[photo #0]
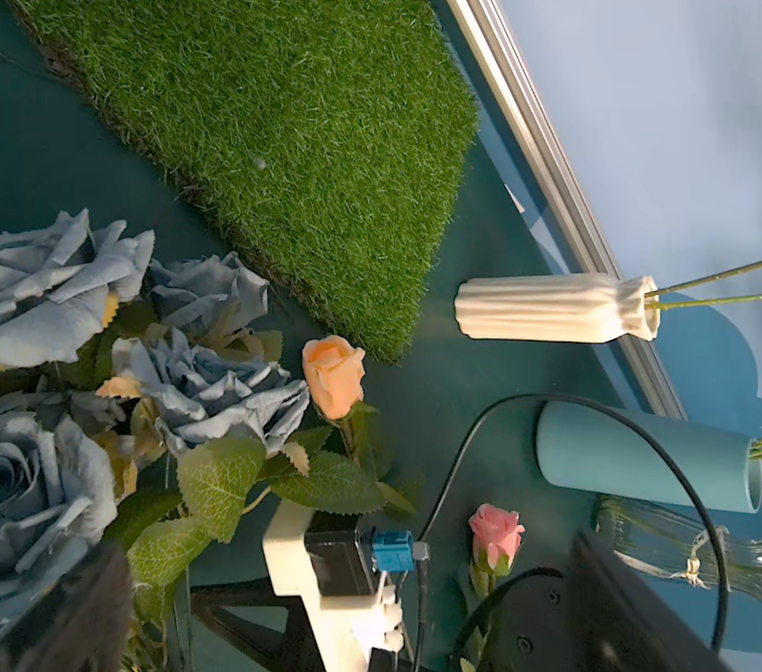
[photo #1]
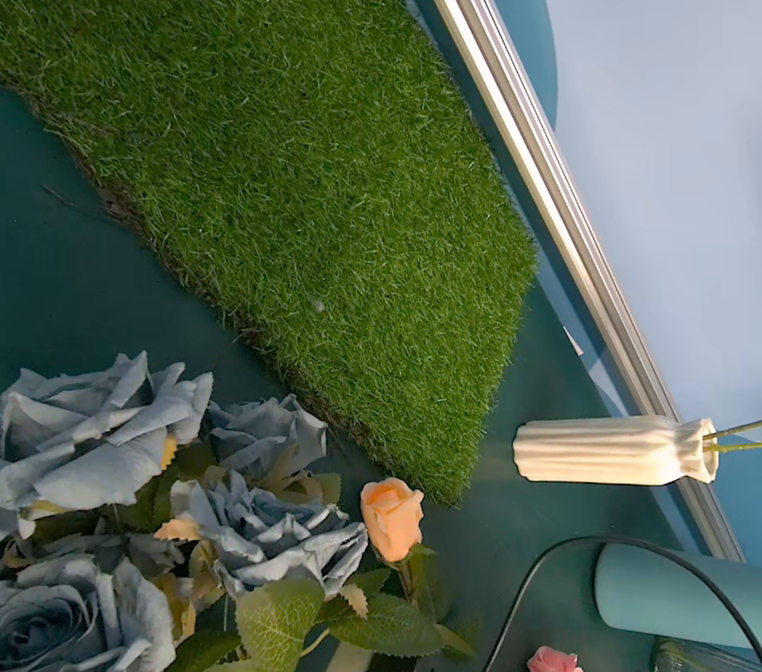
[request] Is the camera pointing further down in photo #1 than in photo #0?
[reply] no
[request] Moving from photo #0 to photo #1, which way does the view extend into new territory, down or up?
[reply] up
